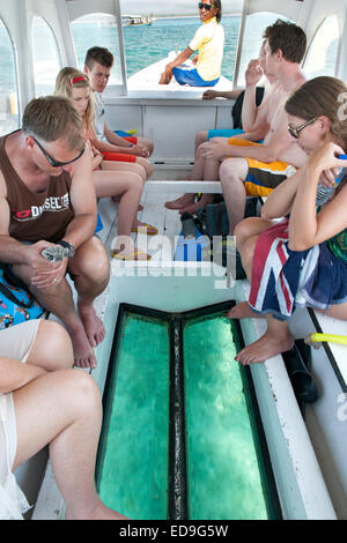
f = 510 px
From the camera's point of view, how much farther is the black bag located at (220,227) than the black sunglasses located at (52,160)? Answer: 1.01 meters.
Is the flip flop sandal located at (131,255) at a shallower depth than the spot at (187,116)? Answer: Yes.
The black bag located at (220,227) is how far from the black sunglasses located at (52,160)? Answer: 1.22 meters.
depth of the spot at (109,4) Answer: 3.61 meters.
